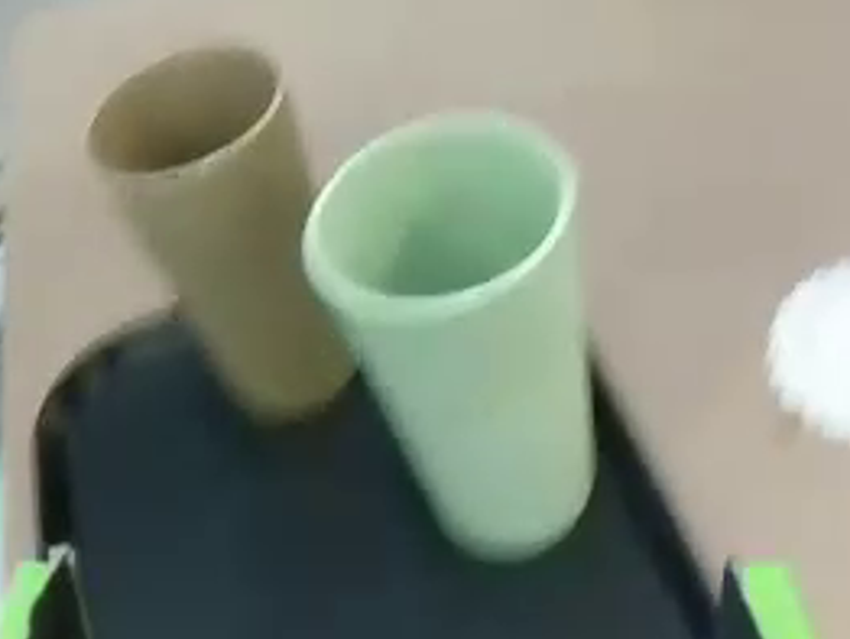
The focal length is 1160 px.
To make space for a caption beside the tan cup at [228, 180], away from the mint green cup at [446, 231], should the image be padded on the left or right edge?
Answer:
Left
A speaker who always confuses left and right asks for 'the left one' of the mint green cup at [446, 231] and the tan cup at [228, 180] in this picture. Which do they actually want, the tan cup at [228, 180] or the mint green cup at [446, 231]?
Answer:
The mint green cup
